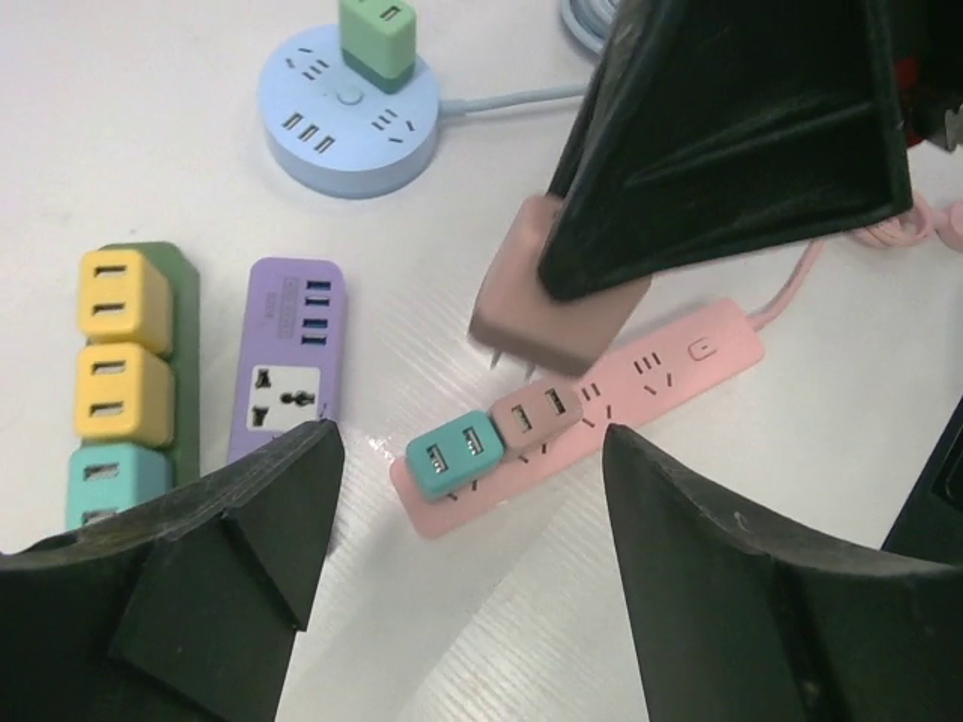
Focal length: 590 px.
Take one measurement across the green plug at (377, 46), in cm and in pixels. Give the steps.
Actual size: about 4.4 cm
Opposite edges: (342, 46), (416, 46)
Size in pixels = 416 - 342 = 74 px
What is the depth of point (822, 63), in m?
0.11
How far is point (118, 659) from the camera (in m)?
0.06
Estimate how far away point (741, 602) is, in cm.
6.6
